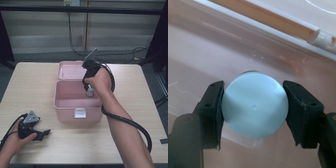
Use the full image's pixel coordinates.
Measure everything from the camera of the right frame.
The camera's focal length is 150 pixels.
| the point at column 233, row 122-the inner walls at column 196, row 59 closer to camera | point at column 233, row 122 |
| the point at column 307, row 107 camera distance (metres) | 0.07 |
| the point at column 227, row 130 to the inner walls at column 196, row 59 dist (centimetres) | 12 |
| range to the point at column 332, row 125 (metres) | 0.07 |
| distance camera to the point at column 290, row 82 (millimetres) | 103 |
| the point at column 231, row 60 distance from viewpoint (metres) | 0.21 |
